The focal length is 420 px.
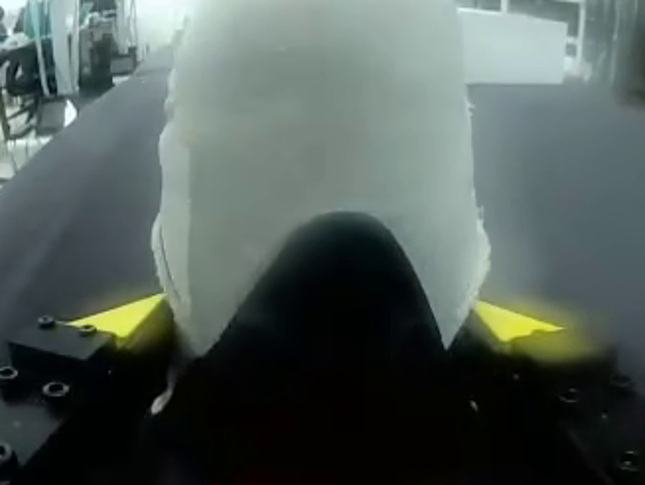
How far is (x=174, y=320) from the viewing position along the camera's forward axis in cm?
10.7

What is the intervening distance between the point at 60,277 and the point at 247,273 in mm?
132

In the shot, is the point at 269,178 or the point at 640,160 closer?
the point at 269,178

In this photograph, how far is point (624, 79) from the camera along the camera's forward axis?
2.807 meters

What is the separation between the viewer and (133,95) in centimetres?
45.9

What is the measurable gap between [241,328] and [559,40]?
0.643 meters

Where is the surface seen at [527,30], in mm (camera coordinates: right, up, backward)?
(294, 284, -479)

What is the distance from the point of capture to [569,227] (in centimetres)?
19.4

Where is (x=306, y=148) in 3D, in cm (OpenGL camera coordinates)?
(-0.3, 1.7, -7.3)

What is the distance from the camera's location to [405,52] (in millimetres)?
70

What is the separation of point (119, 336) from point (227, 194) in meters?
0.041

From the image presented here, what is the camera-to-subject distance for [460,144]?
0.082m

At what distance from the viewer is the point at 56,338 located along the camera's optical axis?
0.238ft

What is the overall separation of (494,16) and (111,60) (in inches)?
127.37

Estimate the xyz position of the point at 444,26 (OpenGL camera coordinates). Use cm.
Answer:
(2.5, 4.2, -7.3)

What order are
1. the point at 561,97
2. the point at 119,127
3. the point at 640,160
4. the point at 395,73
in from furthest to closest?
1. the point at 561,97
2. the point at 119,127
3. the point at 640,160
4. the point at 395,73

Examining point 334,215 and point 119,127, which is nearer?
point 334,215

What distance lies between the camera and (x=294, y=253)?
0.076 meters

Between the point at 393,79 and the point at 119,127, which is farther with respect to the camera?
the point at 119,127

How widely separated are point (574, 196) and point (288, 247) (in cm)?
22.1

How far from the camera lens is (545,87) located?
0.497m

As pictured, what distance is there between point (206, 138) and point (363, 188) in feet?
0.102

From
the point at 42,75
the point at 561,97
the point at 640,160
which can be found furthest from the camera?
the point at 42,75
